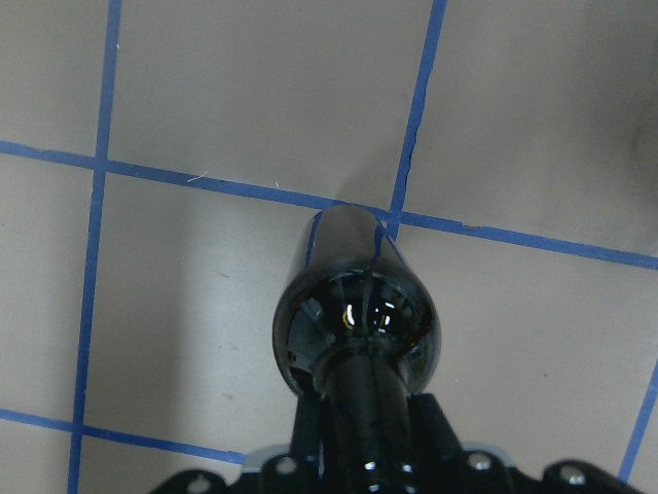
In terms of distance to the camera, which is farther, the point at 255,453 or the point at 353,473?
the point at 255,453

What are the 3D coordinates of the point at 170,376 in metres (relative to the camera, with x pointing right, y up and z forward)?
(-0.145, -0.116, 0.417)

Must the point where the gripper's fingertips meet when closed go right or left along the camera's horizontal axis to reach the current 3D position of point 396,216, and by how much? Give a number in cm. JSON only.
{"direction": "right", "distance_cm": 3.9}

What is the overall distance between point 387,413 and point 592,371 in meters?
0.342

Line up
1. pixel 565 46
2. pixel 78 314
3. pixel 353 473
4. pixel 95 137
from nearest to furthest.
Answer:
pixel 353 473 → pixel 565 46 → pixel 95 137 → pixel 78 314

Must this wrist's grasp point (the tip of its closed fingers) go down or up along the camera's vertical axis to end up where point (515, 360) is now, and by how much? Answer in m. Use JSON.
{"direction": "down", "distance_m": 0.039}

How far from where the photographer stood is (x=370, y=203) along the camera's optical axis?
38.3 centimetres

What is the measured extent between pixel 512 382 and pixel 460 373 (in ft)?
0.150

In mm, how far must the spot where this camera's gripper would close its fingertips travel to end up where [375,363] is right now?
20

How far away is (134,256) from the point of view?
0.399 metres

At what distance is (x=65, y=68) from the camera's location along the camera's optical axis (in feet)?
1.224

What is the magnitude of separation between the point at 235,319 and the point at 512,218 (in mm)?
243

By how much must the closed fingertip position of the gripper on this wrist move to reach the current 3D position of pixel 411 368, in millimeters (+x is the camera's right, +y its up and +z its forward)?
(18, 13, 18)

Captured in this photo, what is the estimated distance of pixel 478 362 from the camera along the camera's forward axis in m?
0.404

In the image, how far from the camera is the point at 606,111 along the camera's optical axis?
0.364 meters

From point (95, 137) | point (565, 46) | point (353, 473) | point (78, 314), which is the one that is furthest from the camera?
point (78, 314)

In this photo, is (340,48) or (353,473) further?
(340,48)

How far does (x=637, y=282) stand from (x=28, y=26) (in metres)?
0.528

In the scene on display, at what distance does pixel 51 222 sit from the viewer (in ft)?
1.301

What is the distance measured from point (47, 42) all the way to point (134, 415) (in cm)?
32.0

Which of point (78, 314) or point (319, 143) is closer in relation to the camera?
point (319, 143)

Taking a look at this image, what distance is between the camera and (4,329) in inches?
16.37

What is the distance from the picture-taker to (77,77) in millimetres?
374

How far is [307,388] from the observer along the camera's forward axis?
0.189 m

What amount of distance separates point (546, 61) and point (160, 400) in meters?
0.425

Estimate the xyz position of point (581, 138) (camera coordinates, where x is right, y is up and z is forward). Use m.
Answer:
(0.191, 0.082, 0.368)

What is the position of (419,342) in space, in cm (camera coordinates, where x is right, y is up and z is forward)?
(3.3, -3.8, 18.5)
